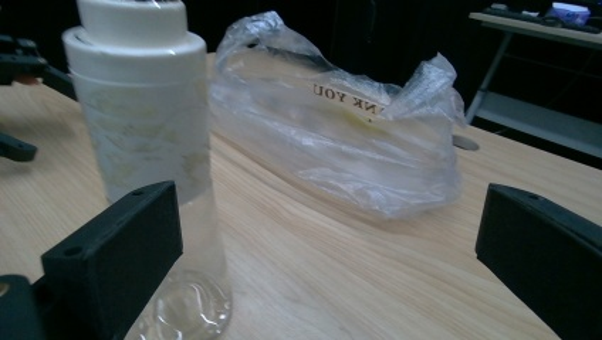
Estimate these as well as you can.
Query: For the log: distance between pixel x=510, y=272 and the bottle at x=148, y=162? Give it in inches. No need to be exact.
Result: 5
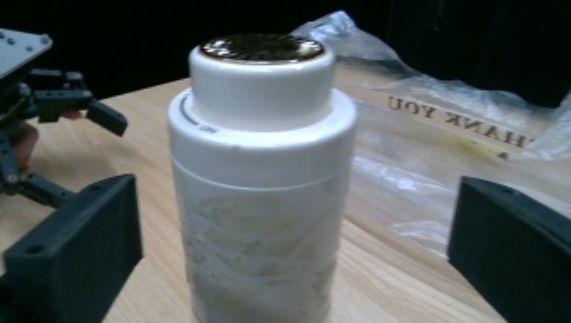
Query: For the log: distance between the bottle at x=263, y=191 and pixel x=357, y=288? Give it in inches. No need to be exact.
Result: 8
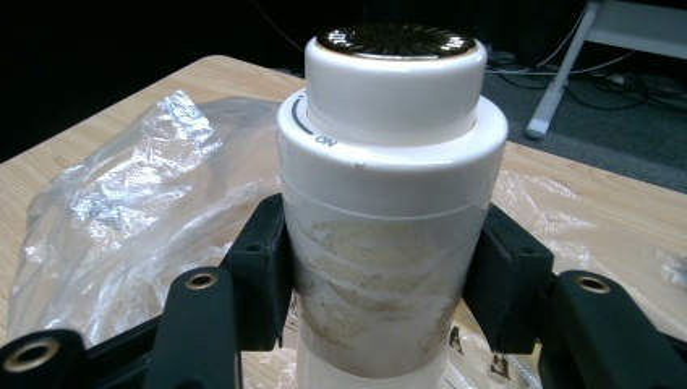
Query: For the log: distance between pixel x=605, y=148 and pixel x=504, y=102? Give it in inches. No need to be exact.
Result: 17
